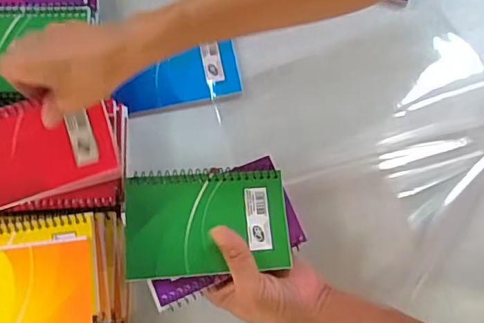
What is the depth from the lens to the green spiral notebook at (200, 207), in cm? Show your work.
Opposite edges: (124, 229), (286, 218)
True size across the line of sight ≈ 13.1 cm
Apparent size = √((286 − 124)² + (229 − 218)²) = 162 px
Focal length ≈ 520 px
Depth = focal length × true size / apparent size = 520 × 13.1 / 162 = 42.0 cm
